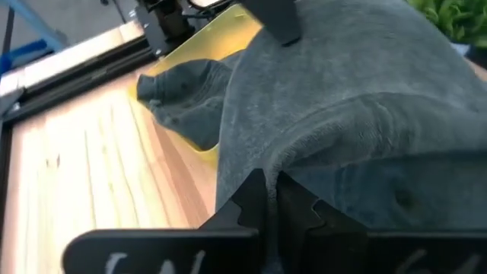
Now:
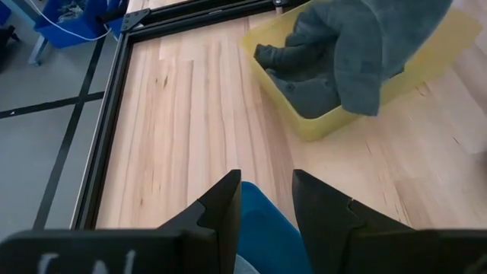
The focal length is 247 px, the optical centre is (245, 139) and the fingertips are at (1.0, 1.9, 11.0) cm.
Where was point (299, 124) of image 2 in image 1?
[202, 157]
